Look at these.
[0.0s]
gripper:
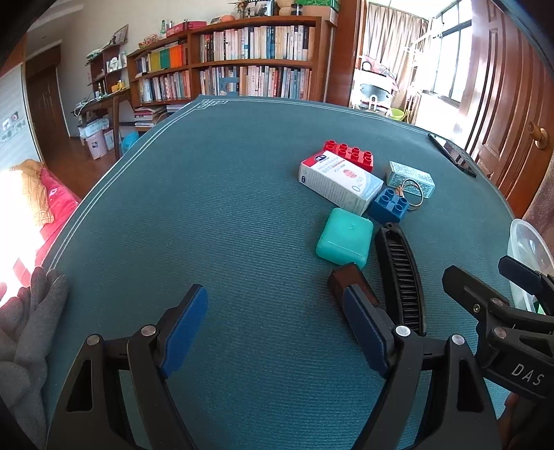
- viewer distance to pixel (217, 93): 1106 mm.
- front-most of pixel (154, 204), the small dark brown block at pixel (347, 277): The small dark brown block at pixel (347, 277).
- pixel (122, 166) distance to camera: 249 mm.
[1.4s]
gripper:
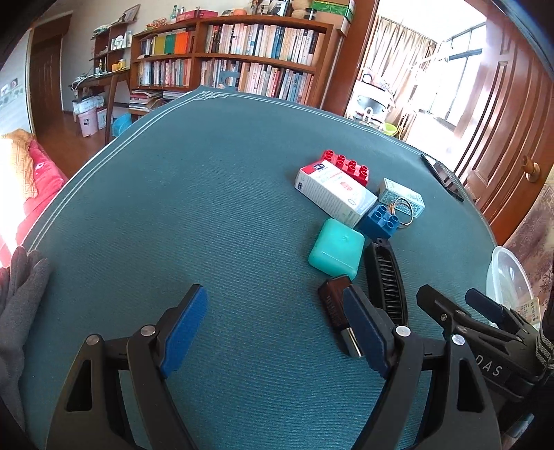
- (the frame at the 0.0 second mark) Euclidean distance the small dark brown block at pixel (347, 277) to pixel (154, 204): 189 mm.
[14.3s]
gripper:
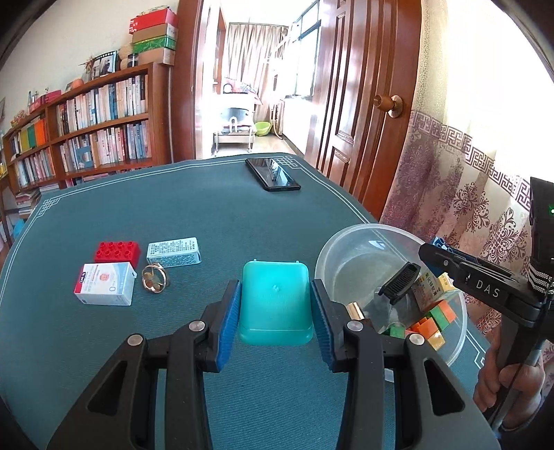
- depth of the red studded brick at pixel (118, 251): 217 mm.
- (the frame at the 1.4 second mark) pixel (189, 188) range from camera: 194 mm.
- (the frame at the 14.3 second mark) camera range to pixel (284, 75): 3476 mm.
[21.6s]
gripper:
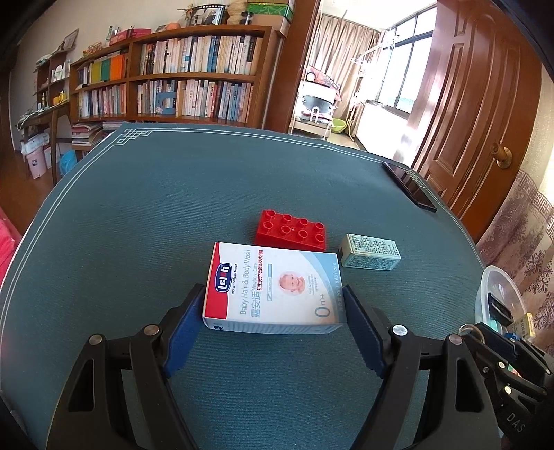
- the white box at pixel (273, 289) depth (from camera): 106 mm.
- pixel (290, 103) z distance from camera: 1003 mm.
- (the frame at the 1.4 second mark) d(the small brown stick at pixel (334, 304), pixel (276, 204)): 109 mm.
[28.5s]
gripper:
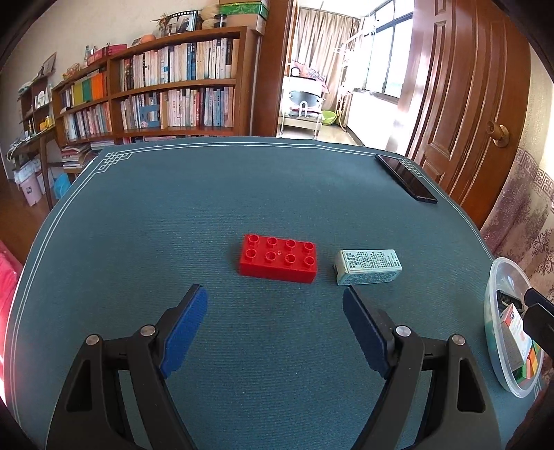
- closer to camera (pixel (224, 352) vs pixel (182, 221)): Pixel (224, 352).
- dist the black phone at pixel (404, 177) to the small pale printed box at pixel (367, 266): 293 mm.
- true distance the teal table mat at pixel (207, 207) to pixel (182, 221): 34 mm.
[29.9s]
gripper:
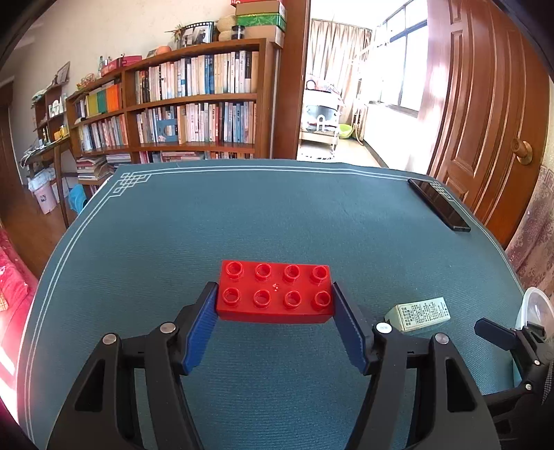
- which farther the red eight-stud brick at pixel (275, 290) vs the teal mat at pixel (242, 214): The teal mat.
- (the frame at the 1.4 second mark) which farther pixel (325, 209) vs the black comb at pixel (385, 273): Pixel (325, 209).
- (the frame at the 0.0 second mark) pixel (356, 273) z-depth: 131 mm.
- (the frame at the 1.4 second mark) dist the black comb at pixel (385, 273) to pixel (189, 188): 193 mm.
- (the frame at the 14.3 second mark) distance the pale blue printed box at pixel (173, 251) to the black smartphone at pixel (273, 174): 293 mm.
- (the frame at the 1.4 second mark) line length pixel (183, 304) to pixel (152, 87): 1796 mm.
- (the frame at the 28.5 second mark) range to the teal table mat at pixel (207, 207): 236 mm.
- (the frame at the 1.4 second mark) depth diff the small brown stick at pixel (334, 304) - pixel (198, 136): -137 mm.
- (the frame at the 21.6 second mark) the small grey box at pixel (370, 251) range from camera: 188 mm.
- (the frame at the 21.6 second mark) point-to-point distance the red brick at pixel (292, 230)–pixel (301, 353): 105 mm.
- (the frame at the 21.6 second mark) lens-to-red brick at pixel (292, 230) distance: 191 mm.
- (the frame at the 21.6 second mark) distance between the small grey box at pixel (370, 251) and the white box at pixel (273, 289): 123 mm.
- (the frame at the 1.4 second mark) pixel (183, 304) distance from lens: 89 mm.
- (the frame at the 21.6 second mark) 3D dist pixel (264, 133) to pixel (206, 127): 122 mm.
